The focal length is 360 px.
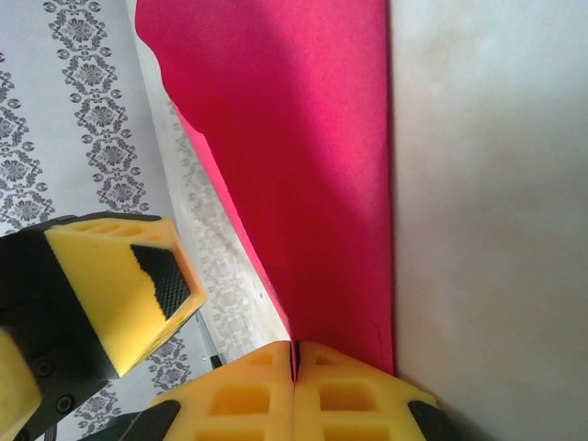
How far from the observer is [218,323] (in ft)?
1.199

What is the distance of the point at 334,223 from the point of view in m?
0.074

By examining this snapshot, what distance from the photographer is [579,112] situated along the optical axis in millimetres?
34

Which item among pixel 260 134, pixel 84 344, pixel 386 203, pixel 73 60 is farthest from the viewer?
pixel 73 60

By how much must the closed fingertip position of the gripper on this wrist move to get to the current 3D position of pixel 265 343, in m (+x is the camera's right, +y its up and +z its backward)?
(-0.016, -0.026, -0.094)

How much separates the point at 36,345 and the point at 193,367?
2.036 ft

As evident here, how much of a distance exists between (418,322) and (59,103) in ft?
2.010

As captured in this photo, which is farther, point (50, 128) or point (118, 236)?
point (50, 128)

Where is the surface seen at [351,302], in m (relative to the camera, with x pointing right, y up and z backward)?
(0.012, -0.017, -0.078)

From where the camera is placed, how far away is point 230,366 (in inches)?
3.00

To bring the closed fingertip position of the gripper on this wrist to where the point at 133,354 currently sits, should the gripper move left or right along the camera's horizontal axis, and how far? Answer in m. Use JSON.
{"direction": "left", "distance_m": 0.055}

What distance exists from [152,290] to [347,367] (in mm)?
61

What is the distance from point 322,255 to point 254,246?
2.3cm

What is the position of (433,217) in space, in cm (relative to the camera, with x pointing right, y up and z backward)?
(2.1, 0.1, -5.6)

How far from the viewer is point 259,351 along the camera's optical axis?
8.3 centimetres

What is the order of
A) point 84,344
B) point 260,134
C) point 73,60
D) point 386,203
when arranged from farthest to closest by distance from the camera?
1. point 73,60
2. point 84,344
3. point 260,134
4. point 386,203

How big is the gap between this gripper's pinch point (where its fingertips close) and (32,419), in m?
0.098

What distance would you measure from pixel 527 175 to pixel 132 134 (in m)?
0.608

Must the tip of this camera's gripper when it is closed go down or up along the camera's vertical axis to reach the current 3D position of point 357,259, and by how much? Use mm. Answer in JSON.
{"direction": "up", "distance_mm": 28}

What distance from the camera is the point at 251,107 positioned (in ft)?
0.272

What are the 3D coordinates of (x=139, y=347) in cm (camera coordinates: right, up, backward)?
(-5.1, -4.1, -11.8)

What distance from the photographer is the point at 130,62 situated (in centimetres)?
54.0

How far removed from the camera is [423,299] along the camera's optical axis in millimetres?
62

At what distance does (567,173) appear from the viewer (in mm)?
37

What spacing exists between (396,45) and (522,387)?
51 mm

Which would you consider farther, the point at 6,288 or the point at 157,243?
the point at 6,288

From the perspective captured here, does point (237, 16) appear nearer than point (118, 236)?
Yes
